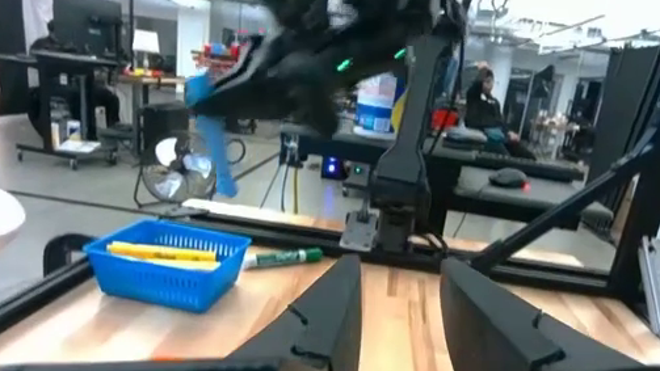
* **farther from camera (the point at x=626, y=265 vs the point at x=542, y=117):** The point at x=542, y=117.
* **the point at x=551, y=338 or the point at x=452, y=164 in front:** The point at x=551, y=338.
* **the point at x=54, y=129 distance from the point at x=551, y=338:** 4463 millimetres.
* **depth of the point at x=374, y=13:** 377 millimetres.
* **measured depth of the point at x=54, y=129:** 3816 millimetres.
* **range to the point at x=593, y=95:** 3750 millimetres.
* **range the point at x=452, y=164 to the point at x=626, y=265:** 413 millimetres.
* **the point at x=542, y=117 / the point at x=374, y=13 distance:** 4014 millimetres.
